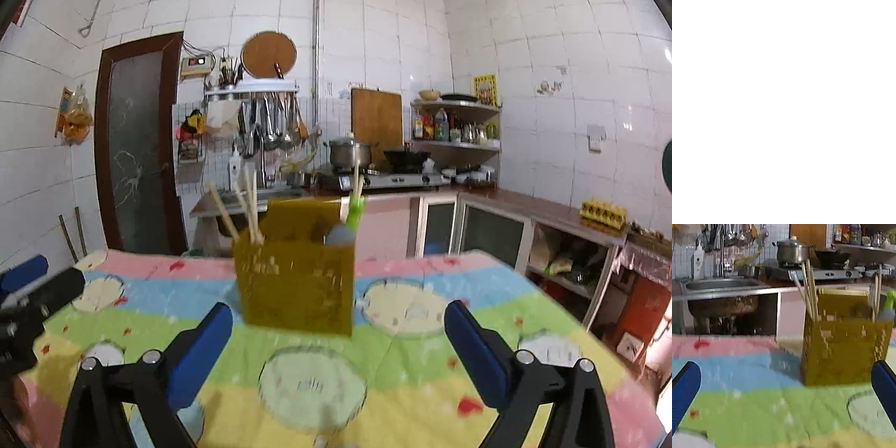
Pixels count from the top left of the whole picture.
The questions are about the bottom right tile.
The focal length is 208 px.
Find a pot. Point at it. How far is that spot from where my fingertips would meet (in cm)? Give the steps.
Where the fingertips would meet: at (784, 359), depth ≈ 13.1 cm
Pot: at (792, 251), depth ≈ 143.7 cm
Ahead = object depth − fingertip depth = 143.7 − 13.1 = 130.6 cm
Right of the fingertips ≈ 5.6 cm
Down from the fingertips ≈ -41.7 cm
Straight-line distance = √(ahead² + right² + down²) = √(130.6² + 5.6² + (-41.7)²) = 137.2 cm
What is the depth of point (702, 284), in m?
1.26
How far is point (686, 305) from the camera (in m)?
1.15
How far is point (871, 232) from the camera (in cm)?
200.8
